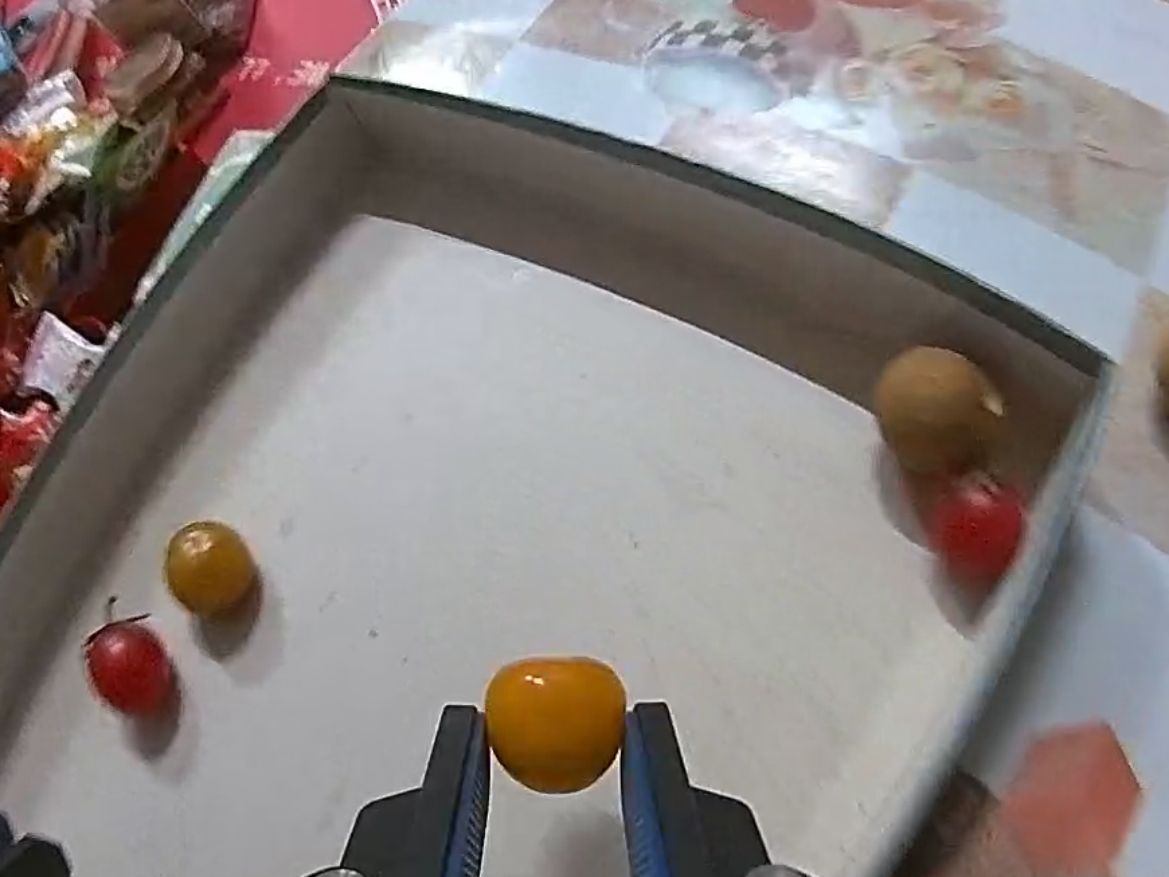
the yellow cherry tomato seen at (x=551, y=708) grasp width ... 1.9 cm.
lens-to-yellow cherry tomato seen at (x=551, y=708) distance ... 11.1 cm.
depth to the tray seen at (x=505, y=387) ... 19.4 cm.
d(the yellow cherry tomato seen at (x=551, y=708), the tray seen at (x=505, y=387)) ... 10.2 cm.
